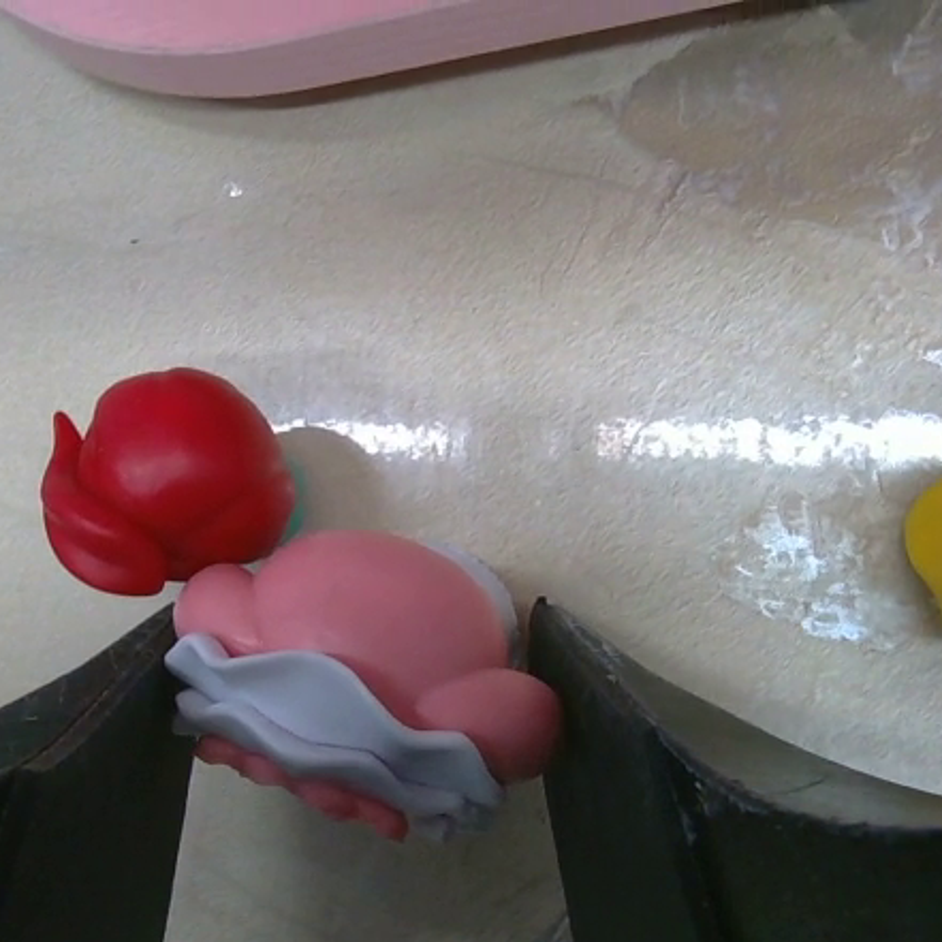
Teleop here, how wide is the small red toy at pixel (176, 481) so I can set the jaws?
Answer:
3.6cm
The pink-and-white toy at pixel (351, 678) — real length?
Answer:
5.6cm
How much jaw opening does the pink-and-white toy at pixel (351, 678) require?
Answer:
4.0cm
